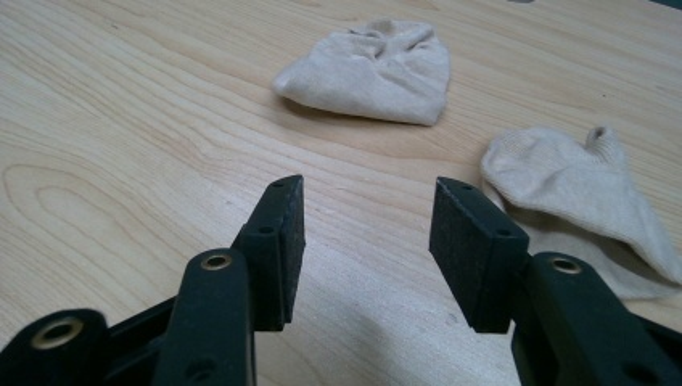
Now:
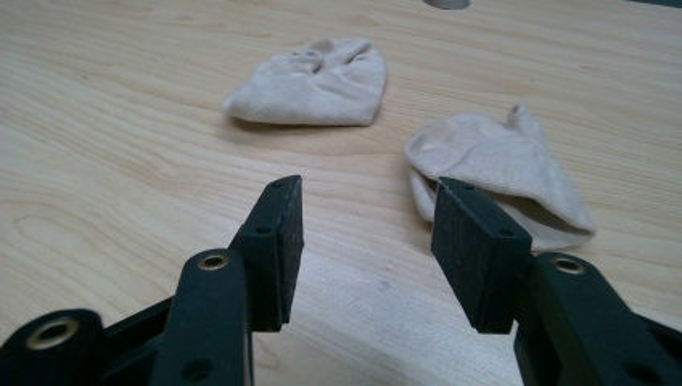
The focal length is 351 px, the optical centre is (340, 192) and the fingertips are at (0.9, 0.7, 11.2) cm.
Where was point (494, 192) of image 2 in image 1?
[587, 230]
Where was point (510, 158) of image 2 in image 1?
[602, 191]
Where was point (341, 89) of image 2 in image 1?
[407, 81]
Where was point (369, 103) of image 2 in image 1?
[435, 102]
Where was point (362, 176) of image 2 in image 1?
[425, 185]
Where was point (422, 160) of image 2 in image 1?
[505, 180]
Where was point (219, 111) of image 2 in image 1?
[267, 88]
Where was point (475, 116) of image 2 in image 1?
[552, 133]
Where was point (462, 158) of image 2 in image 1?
[545, 183]
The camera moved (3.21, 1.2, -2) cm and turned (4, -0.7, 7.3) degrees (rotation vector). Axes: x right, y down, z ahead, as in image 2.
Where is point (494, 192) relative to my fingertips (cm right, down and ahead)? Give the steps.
In image 1: (587, 230)
Lens distortion: small
Corrected for the turn = (587, 230) rotated by (-4, 0.7, -7.3) degrees = (600, 223)
Shift in x = 600 - 494 = 106 px
Pixels from centre = 600 - 340 = 260 px
Depth = (focal length * move right - pixels from centre * move ahead) / shift = (351 * 3.21 - 260 * (-2)) / 106 = (1126.71 - (-520)) / 106 = 1646.71 / 106 = 15.5 cm
Right of the camera = (x - centre x) * depth / focal length = (494 - 340) * 15.5 / 351 = 6.8 cm
Down from the camera = (y - centre y) * depth / focal length = (192 - 192) * 15.5 / 351 = 0.0 cm
Offset = (right, down, depth) - fingertips = (6.8, 0.0, 15.5) - (0.9, 0.7, 11.2) = (5.9, -0.7, 4.3) cm
Between the fingers? no
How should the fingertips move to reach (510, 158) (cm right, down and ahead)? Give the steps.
In image 1: (602, 191)
Lens distortion: small
Corrected for the turn = (602, 191) rotated by (-4, 0.7, -7.3) degrees = (608, 182)
Shift in x = 608 - 510 = 98 px
Pixels from centre = 608 - 340 = 268 px
Depth = (focal length * move right - pixels from centre * move ahead) / shift = (351 * 3.21 - 268 * (-2)) / 98 = (1126.71 - (-536)) / 98 = 1662.71 / 98 = 17.0 cm
Right of the camera = (x - centre x) * depth / focal length = (510 - 340) * 17.0 / 351 = 8.2 cm
Down from the camera = (y - centre y) * depth / focal length = (158 - 192) * 17.0 / 351 = -1.6 cm
Offset = (right, down, depth) - fingertips = (8.2, -1.6, 17.0) - (0.9, 0.7, 11.2) = (7.3, -2.3, 5.8) cm
Between the fingers? no
